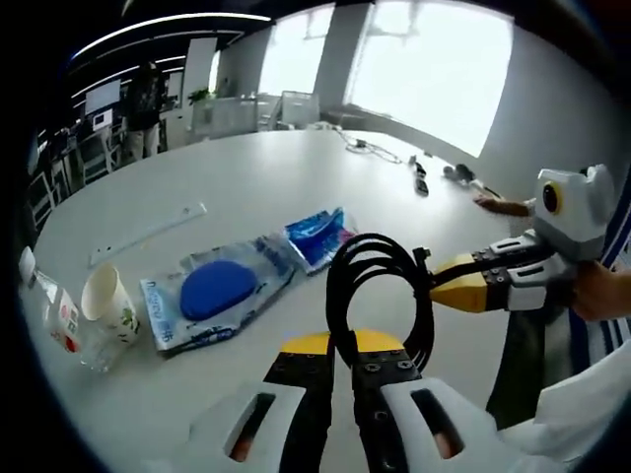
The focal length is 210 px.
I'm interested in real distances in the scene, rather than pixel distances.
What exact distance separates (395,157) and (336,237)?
2.639 feet

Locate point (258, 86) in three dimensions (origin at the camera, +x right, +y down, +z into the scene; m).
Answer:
(-1.580, -3.191, 3.155)

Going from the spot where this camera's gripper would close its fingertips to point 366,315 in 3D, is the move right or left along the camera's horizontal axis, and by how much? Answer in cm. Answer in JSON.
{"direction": "right", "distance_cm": 4.2}

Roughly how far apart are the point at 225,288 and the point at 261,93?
4429 millimetres

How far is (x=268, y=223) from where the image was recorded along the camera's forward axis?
0.37 m

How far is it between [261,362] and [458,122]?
7.257 feet

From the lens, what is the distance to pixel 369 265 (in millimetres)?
160

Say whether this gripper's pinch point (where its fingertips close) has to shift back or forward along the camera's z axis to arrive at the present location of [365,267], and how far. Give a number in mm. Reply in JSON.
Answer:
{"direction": "forward", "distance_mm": 33}

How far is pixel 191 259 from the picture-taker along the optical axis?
24.4 centimetres

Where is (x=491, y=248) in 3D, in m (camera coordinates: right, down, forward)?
(0.142, 0.005, 0.154)

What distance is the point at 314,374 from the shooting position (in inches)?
2.64

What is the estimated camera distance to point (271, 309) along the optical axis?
0.788 feet

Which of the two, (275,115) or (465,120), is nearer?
(465,120)

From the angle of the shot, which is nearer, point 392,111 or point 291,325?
point 291,325

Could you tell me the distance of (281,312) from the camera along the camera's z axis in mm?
241

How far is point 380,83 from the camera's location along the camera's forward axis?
1823 mm

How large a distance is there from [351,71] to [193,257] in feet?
8.85

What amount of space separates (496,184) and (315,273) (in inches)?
77.72

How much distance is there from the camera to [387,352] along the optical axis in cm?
8.0

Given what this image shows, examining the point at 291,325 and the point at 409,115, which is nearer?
the point at 291,325

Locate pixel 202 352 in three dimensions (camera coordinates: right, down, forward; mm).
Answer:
(-148, 121, 173)

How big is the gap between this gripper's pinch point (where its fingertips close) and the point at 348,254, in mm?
56

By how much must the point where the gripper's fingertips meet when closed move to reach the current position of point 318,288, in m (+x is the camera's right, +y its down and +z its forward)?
(-0.021, 0.012, 0.158)

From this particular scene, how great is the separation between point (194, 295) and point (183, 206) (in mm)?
251

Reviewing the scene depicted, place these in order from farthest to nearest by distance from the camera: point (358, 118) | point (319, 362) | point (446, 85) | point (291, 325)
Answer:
point (358, 118) → point (446, 85) → point (291, 325) → point (319, 362)

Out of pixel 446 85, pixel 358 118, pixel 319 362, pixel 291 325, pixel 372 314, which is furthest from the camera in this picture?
pixel 358 118

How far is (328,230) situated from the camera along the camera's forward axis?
350 millimetres
